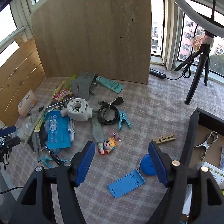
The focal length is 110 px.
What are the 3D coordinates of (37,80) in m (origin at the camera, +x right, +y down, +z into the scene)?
(-0.426, -0.177, 0.477)

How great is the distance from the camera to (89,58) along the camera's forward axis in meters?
0.339

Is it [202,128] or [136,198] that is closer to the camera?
[136,198]

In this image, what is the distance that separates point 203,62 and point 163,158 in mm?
285

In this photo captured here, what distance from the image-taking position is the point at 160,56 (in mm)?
368

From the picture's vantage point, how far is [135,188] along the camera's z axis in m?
0.180

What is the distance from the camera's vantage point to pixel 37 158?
0.240 metres

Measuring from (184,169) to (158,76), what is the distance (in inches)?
13.38

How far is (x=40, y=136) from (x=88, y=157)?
0.281 meters

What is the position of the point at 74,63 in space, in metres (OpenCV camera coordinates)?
(-0.156, -0.195, 0.380)

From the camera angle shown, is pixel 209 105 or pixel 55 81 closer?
pixel 209 105

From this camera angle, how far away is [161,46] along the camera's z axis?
0.329m

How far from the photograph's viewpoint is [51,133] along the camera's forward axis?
0.254m

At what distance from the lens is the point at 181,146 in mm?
204

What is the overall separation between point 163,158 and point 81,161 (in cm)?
6.9

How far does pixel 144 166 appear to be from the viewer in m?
0.192

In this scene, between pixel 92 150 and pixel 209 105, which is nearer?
pixel 92 150
